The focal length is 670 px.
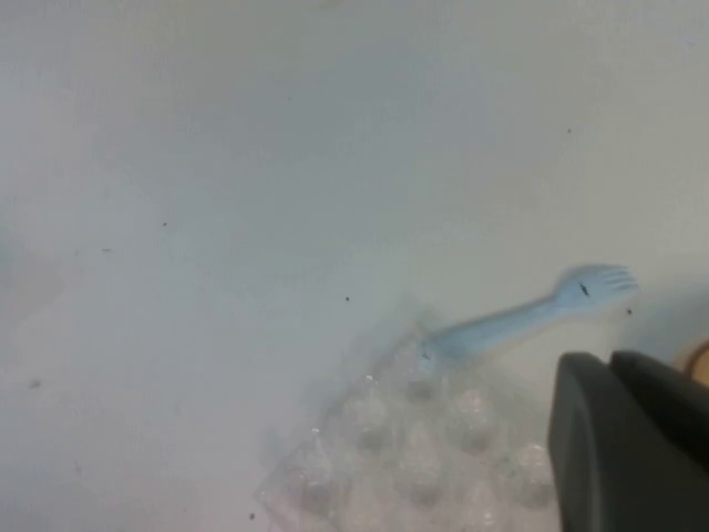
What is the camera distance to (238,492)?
0.449 metres

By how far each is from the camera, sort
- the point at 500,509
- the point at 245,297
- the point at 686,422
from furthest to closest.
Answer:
the point at 245,297, the point at 500,509, the point at 686,422

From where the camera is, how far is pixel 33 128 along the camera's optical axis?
65.4cm

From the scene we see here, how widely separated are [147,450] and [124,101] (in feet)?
1.137

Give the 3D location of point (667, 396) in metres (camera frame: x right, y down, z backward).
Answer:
(0.046, 0.017, -0.096)

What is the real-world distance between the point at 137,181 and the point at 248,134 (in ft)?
0.349

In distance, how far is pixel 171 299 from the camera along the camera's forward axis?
20.90 inches

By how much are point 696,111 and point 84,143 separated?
0.527 metres

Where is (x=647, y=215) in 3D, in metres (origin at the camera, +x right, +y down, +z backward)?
(0.219, -0.042, -0.489)

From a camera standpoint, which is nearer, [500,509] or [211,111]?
[500,509]

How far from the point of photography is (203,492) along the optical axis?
0.454m

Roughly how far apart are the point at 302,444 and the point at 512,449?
13.8 centimetres

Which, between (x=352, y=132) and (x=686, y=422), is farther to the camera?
(x=352, y=132)

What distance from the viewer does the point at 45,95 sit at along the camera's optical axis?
673mm

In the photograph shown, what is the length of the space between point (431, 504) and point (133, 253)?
31.3 centimetres

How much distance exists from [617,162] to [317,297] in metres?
0.251

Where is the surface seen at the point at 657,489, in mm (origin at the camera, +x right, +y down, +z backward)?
(33, 23, -72)

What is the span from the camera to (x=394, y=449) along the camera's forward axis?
17.45 inches

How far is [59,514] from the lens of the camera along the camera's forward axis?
46.3cm

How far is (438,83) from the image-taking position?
1.924ft

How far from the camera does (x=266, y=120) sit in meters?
0.603

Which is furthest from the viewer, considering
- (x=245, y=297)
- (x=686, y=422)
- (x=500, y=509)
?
(x=245, y=297)

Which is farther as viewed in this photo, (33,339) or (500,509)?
(33,339)
